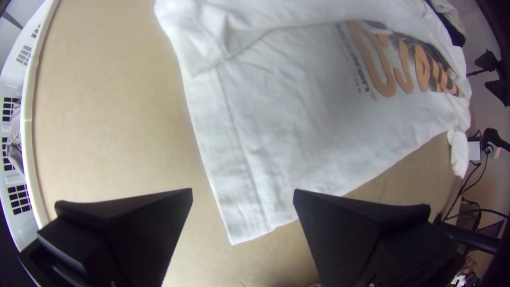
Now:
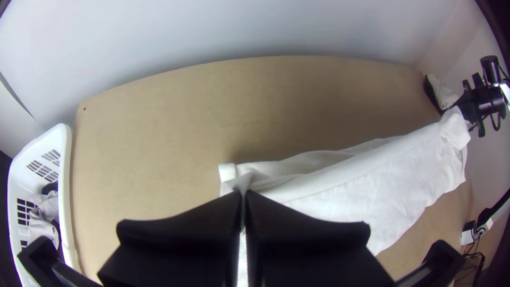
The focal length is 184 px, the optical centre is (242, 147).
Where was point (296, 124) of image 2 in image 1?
out of view
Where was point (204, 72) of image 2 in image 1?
out of view
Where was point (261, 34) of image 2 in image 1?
out of view
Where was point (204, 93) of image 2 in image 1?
out of view
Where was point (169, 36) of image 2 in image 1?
out of view
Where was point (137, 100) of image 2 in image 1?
out of view
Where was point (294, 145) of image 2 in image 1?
out of view
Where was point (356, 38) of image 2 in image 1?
out of view
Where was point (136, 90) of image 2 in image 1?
out of view
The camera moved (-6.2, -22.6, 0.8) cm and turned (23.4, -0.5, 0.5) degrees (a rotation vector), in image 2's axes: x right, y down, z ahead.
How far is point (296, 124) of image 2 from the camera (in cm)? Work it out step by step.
Match in image 1: out of view, so can't triangulate
Depth by eye ≈ 26.6 cm
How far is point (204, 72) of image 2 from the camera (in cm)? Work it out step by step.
Match in image 1: out of view, so can't triangulate
Depth by eye ≈ 29.6 cm
